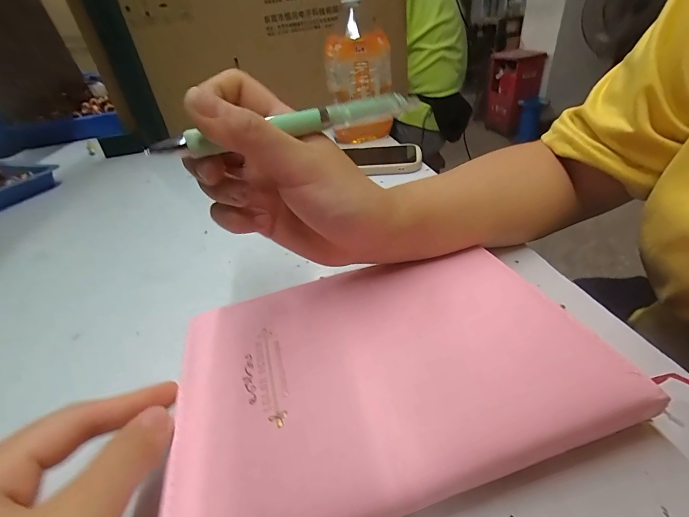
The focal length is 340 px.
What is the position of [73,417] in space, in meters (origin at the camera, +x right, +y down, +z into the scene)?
(-0.111, 0.065, 0.138)

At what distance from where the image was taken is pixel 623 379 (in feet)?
0.487

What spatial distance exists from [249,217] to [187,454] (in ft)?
0.378

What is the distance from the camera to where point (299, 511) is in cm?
12.3

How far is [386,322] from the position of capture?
199mm

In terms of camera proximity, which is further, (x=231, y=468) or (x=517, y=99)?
(x=517, y=99)

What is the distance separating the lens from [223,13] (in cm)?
49.4

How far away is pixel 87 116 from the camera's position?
76.3 cm

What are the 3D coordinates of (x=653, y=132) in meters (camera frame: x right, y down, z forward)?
(0.204, -0.083, 0.223)

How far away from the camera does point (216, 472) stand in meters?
0.133

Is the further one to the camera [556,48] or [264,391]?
[556,48]

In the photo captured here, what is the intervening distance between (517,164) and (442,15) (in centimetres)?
99.7

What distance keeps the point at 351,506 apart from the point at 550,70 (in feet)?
8.203

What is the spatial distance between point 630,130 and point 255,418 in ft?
0.963

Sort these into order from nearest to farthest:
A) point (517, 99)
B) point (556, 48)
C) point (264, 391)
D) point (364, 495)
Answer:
point (364, 495) → point (264, 391) → point (556, 48) → point (517, 99)

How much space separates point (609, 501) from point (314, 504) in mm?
115

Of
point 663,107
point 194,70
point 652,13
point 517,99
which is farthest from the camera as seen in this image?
point 517,99

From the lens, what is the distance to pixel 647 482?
0.448 feet

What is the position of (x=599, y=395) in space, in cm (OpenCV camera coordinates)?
(11.0, 5.9, 14.5)

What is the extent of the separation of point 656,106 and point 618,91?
0.098 ft

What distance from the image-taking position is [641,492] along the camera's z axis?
13.4 centimetres

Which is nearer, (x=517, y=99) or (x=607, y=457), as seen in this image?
(x=607, y=457)

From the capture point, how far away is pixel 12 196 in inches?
19.06
